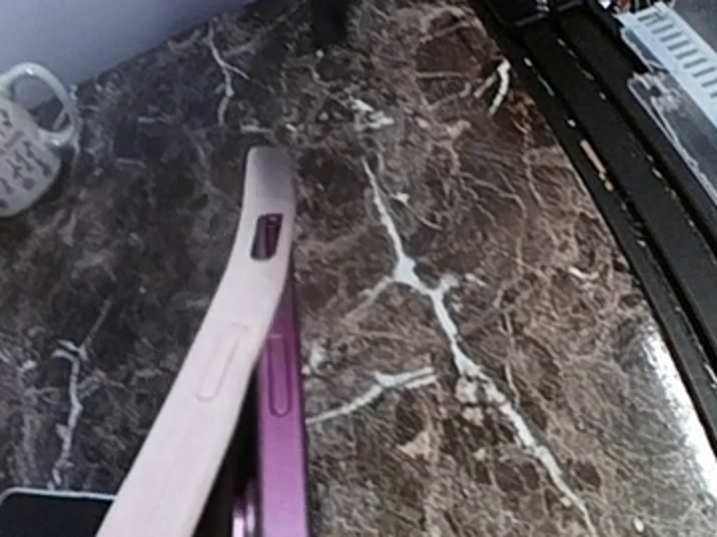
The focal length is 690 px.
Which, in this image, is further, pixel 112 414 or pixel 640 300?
pixel 112 414

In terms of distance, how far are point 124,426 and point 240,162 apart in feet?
0.695

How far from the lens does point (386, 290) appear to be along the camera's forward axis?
37.3 centimetres

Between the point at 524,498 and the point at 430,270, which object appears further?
the point at 430,270

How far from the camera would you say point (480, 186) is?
1.302 feet

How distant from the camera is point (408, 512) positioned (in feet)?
0.954

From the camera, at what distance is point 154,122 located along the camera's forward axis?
0.576 meters

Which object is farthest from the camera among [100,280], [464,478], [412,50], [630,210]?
[412,50]

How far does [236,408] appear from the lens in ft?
0.321

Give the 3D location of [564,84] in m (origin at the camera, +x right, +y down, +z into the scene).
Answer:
(0.137, -0.118, 0.427)

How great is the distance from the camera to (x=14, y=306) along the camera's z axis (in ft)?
1.571

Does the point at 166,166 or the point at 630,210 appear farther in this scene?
the point at 166,166

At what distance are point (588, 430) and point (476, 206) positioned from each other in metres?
0.151

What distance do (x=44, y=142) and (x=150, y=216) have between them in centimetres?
15.6

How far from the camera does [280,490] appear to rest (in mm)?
91

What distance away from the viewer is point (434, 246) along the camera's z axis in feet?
1.252

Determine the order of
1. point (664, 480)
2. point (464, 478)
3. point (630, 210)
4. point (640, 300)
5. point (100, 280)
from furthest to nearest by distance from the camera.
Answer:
point (100, 280), point (630, 210), point (640, 300), point (464, 478), point (664, 480)

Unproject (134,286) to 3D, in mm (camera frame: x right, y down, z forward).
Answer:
(-151, 13, 446)

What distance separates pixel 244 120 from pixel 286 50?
0.090 meters

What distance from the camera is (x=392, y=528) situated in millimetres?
288

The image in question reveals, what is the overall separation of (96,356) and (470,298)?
0.779 feet

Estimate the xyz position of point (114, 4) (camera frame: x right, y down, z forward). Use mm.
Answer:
(-276, -306, 715)

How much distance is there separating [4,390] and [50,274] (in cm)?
10.5
